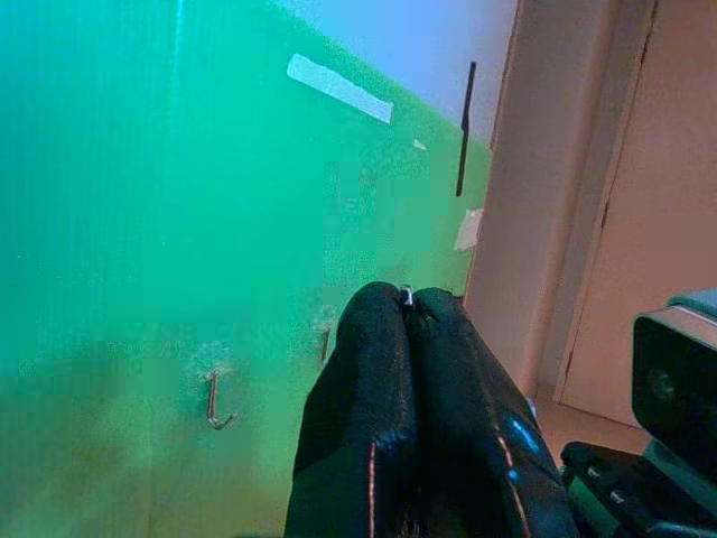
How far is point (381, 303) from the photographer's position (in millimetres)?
83

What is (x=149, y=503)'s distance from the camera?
0.187 metres

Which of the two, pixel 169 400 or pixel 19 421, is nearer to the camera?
pixel 19 421

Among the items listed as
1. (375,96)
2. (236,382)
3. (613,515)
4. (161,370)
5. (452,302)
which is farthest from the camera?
(375,96)

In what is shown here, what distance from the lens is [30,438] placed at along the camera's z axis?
139 mm

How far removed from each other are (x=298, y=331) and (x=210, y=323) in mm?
72

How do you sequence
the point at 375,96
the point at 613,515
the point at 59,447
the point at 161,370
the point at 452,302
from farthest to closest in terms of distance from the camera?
the point at 375,96, the point at 161,370, the point at 59,447, the point at 613,515, the point at 452,302

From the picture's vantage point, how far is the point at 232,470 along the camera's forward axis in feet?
0.763

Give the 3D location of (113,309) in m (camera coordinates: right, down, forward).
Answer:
(-0.084, 0.014, 0.153)

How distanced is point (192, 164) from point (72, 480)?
0.384 feet

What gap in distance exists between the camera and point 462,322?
0.077m

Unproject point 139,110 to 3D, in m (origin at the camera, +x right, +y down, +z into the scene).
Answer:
(-0.070, -0.050, 0.143)

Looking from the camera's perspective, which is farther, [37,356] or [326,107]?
[326,107]

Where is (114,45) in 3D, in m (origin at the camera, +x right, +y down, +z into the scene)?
(-0.072, -0.065, 0.131)

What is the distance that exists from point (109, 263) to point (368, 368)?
0.387 feet

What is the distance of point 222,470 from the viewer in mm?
225

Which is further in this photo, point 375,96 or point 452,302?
point 375,96

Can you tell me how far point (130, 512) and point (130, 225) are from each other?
116 mm

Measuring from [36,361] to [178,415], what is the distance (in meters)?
0.069

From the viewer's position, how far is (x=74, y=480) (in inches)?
6.11

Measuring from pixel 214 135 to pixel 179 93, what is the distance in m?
0.021

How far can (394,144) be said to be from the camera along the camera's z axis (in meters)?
0.308

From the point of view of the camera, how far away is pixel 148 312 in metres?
0.166
